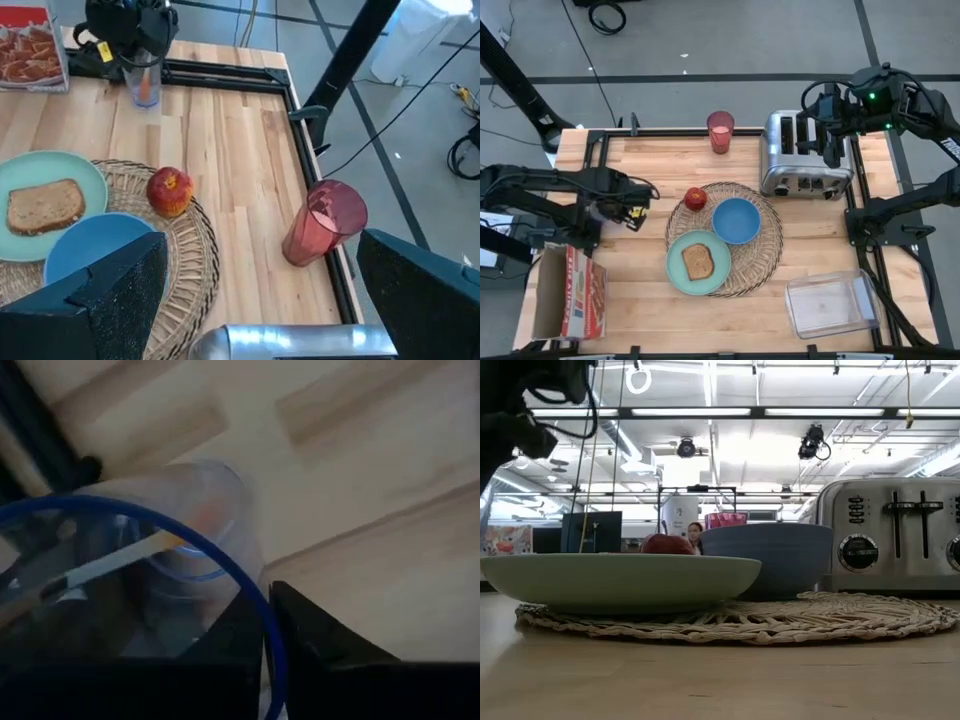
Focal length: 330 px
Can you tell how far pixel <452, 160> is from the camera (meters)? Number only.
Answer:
2.03
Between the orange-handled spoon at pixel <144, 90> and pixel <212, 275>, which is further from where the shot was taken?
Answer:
orange-handled spoon at pixel <144, 90>
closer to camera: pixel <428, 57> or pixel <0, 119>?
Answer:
pixel <0, 119>
